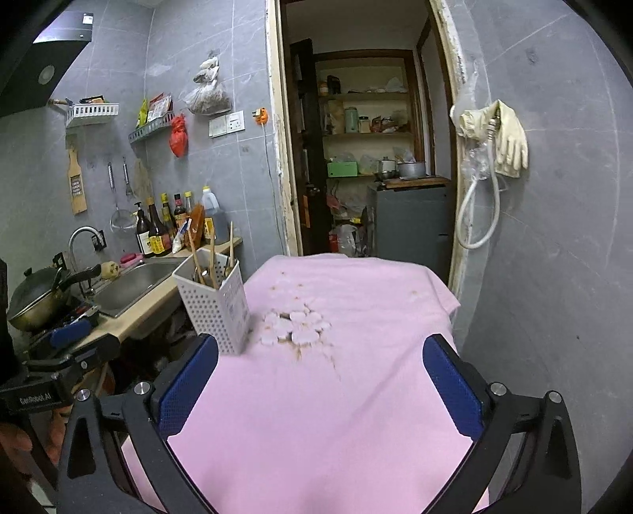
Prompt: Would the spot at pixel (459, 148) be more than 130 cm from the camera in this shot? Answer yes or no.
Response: No.

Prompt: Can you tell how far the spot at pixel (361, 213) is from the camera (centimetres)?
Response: 207.2 cm.

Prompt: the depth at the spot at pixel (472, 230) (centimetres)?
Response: 82.1 cm.

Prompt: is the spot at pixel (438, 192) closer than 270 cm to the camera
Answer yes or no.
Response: Yes.

